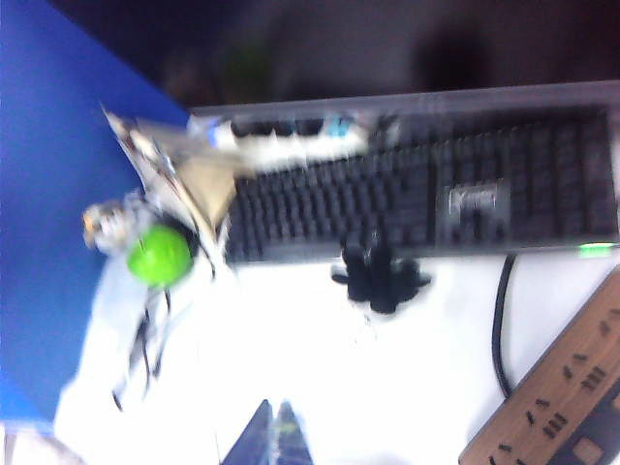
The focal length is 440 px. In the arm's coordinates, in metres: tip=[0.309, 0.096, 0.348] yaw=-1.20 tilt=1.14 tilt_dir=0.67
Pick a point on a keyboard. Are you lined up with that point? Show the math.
Keyboard: pixel (417, 199)
Going straight down, the gripper lands at: (534, 460)
Error right in the picture ≈ -0.052 m
Error up in the picture ≈ 0.224 m
Picture right, in the arm's axes = (cos(yaw), sin(yaw)) = (cos(-1.20), sin(-1.20)) = (0.362, -0.932)
Picture up, in the arm's axes = (-sin(yaw), cos(yaw)) = (0.932, 0.362)
Move = error right × picture right + error up × picture up = -0.052 × (0.362, -0.932) + 0.224 × (0.932, 0.362) = (0.190, 0.130) m
Target = tip + move = (0.309, 0.096) + (0.190, 0.130) = (0.499, 0.226) m
Length of the move = √(0.190² + 0.130²) = 0.230 m
Lined up (within 0.02 m)? 0.230 ≥ 0.02, so no
